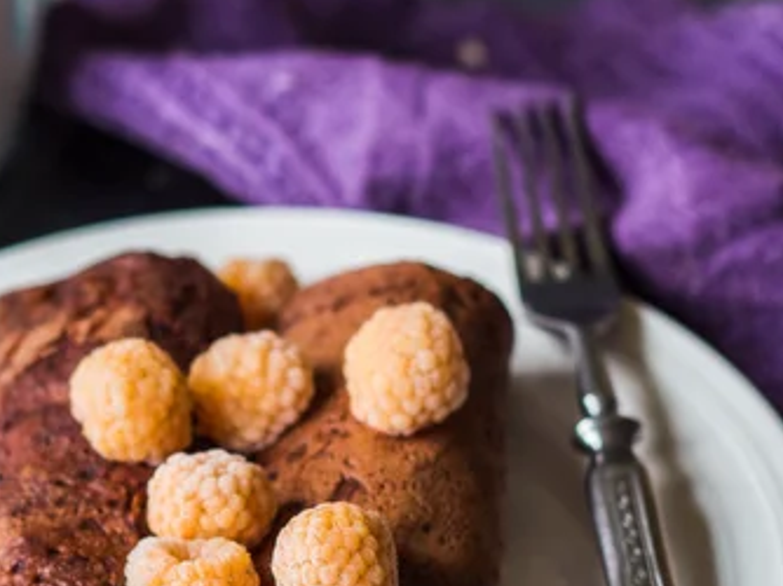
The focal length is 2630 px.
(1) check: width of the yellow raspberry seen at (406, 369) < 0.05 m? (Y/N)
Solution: Y
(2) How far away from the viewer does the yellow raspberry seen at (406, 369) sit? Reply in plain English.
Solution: The camera is 0.484 m from the yellow raspberry seen at (406, 369).
